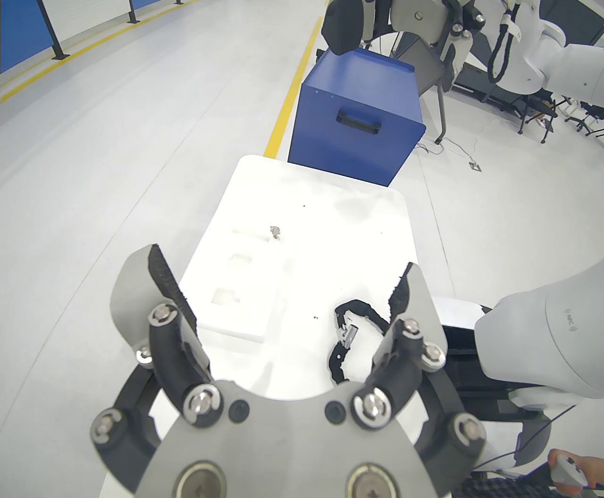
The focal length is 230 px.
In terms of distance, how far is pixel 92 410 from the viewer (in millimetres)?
822

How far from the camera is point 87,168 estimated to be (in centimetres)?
142.8

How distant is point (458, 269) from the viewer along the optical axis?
1513 mm

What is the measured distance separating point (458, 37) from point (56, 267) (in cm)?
163.9

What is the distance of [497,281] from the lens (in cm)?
152.1

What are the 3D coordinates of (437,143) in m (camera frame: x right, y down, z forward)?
(1.617, -1.205, 2.379)

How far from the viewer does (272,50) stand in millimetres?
2902

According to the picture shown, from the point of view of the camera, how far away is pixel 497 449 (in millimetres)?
627

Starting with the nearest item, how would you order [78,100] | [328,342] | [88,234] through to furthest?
1. [328,342]
2. [88,234]
3. [78,100]

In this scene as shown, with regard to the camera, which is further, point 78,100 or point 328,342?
point 78,100

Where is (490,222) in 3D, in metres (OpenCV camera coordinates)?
(1.716, -0.263, 1.842)

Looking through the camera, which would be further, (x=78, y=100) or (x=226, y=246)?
(x=78, y=100)

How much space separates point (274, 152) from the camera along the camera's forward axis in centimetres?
181.3

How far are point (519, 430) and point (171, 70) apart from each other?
3.602 m

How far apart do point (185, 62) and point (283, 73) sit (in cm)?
110.8

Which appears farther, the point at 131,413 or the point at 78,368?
the point at 78,368

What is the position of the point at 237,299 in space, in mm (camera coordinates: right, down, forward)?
(-108, 96, 473)

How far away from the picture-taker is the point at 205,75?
2.283 m

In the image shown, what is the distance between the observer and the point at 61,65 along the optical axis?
2081mm

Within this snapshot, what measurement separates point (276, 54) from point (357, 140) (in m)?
3.104

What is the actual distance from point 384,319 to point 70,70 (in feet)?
11.561

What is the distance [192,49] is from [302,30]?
82.02 inches

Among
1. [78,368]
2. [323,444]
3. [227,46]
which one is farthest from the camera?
[227,46]
